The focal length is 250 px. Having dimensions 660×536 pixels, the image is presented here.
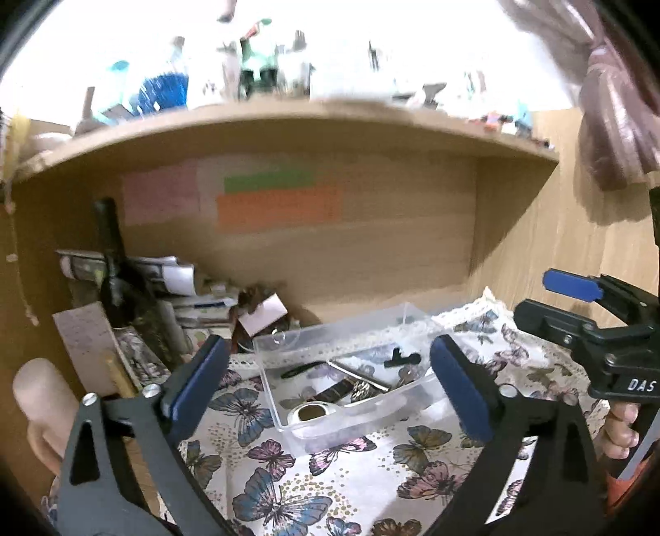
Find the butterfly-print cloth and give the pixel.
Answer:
[330,486]

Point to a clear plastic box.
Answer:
(284, 416)

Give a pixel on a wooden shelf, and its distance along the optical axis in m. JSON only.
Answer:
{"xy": [288, 123], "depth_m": 0.191}

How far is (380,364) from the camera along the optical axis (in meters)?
0.37

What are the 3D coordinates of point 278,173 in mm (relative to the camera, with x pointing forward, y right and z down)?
(375, -79, -146)

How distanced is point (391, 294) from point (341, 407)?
285mm

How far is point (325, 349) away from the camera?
396 millimetres

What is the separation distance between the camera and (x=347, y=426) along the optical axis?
22.3 cm

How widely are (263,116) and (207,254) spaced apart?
28.4 cm

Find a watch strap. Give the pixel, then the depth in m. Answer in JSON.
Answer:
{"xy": [335, 389], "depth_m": 0.308}

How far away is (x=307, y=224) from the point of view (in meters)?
0.41

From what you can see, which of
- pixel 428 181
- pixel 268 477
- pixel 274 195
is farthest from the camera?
pixel 428 181

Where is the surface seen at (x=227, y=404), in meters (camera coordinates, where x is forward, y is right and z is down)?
(0.279, -0.134, 0.181)

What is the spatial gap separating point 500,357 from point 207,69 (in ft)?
1.82

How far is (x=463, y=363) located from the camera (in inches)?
3.19

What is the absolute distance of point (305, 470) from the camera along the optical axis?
0.20m

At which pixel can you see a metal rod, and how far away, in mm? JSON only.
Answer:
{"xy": [358, 376], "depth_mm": 331}

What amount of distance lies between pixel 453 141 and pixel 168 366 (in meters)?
0.44

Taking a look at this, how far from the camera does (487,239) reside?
1.530 feet

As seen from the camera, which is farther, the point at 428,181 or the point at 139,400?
the point at 428,181

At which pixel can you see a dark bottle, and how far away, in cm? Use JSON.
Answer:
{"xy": [111, 263], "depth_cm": 19.3}

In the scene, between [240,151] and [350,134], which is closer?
[350,134]

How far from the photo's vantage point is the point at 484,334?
41.1cm
